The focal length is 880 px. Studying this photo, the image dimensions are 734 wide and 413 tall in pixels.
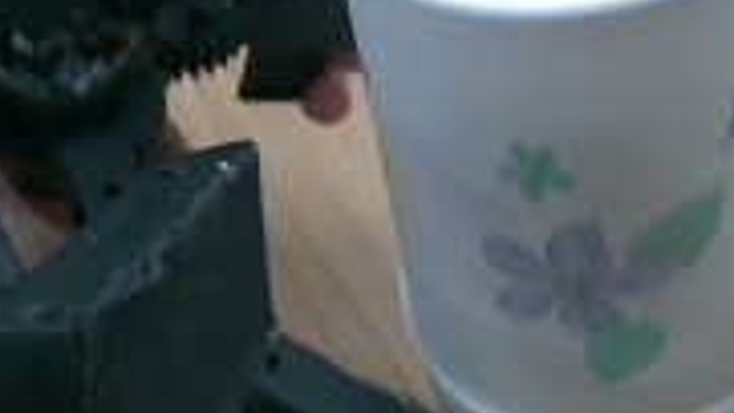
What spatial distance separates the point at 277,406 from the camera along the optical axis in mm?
151

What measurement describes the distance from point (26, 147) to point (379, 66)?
0.267 feet

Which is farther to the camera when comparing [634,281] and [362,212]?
[362,212]

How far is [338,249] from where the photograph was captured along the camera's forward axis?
0.310 meters

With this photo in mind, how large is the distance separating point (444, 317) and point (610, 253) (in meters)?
0.036

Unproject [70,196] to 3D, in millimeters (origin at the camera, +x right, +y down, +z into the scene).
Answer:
(-49, -2, 163)

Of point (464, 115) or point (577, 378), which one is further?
point (577, 378)

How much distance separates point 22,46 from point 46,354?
3.94 inches

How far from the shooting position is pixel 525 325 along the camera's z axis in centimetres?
12.1

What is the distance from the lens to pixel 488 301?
12.2cm

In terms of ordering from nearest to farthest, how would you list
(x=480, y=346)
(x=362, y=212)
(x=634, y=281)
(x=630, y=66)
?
(x=630, y=66), (x=634, y=281), (x=480, y=346), (x=362, y=212)

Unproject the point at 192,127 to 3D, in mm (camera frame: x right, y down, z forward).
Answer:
(-67, -32, 368)

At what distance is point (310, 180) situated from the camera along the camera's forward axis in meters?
0.333

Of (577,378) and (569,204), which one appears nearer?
(569,204)

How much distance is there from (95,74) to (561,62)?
95 millimetres

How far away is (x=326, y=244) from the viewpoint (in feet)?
1.026

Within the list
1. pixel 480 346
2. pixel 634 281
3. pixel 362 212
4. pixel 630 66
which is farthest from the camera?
pixel 362 212

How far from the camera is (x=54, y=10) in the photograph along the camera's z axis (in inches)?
5.65

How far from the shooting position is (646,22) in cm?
8.4

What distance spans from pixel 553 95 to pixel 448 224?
0.098ft

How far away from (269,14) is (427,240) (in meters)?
0.075

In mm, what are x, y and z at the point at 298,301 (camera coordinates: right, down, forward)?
(-21, 31, 302)

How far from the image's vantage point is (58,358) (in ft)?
0.219
